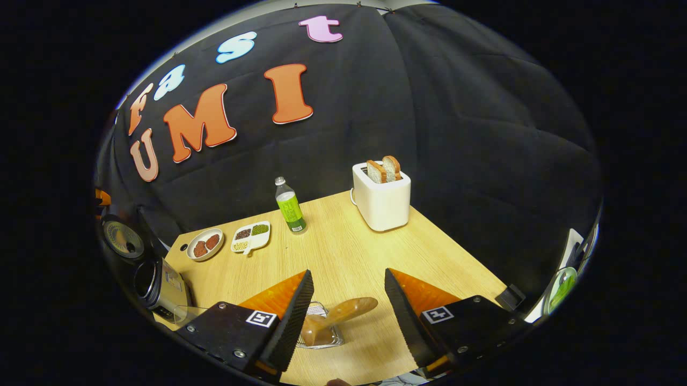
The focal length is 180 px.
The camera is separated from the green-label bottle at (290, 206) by 19.5 inches.
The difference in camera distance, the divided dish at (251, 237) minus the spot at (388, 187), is 4.5 inches.
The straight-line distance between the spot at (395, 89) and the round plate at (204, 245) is 44.3 inches.
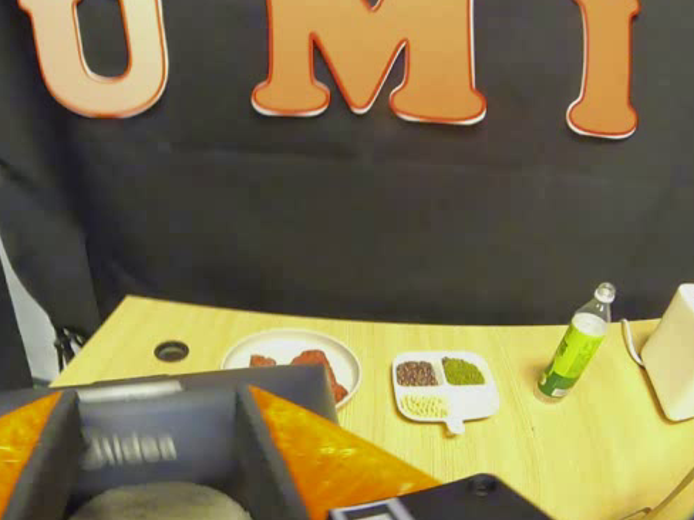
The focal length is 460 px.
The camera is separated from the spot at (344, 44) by 22.7 inches.
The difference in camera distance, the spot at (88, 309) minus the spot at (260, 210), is 13.8 inches.
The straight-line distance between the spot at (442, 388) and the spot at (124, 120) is 28.0 inches.
